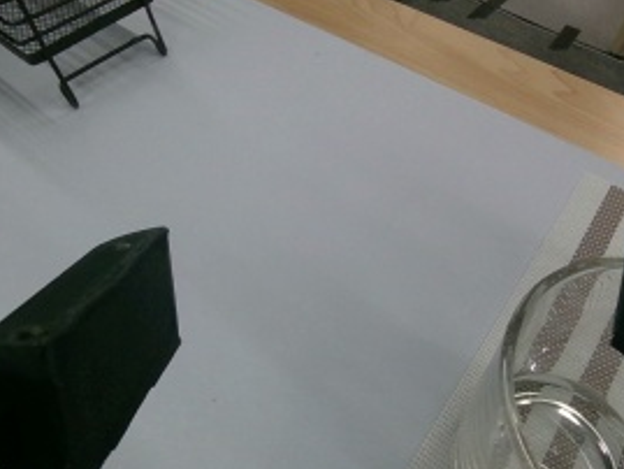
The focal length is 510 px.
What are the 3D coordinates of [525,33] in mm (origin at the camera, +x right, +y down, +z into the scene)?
(595, -560, 1340)

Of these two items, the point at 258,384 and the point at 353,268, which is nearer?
the point at 258,384

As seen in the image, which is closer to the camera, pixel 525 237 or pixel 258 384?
pixel 258 384

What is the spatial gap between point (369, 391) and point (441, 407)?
28mm

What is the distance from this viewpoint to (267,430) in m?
0.188

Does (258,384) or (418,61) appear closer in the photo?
(258,384)

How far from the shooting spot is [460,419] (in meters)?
0.183

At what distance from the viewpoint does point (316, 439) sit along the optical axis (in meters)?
0.185

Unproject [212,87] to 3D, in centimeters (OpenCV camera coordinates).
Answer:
(-5.7, -8.6, 29.6)

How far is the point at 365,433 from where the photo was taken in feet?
0.608

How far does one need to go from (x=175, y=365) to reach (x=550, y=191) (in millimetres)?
190

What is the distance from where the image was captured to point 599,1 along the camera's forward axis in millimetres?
1414

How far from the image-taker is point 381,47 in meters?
0.345

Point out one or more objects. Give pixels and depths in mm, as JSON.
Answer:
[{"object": "tumbler", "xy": [560, 416], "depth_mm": 179}]

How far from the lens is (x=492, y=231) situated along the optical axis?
0.756 feet

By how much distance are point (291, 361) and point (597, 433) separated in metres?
0.115

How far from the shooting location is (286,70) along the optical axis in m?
0.301

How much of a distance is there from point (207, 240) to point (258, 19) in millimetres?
173
